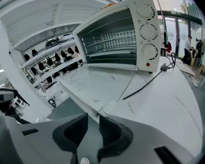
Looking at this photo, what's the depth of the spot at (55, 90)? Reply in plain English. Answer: Around 108cm.
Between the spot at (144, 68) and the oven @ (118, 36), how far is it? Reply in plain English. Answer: Around 34cm, point to point.
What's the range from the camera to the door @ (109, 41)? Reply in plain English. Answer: 43cm from the camera.
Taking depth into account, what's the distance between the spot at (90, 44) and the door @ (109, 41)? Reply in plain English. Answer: That's roughly 17cm.
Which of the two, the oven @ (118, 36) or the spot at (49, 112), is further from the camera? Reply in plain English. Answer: The spot at (49, 112) lies farther out.
